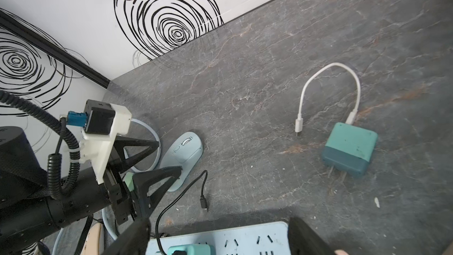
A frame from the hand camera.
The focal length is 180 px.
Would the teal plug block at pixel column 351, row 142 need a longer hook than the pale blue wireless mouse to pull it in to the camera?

no

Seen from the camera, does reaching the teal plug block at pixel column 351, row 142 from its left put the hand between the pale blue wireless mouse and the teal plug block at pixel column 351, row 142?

yes

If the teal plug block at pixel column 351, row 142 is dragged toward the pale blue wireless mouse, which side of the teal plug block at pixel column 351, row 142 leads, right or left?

left

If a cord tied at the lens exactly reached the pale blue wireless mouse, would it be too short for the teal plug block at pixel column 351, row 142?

no

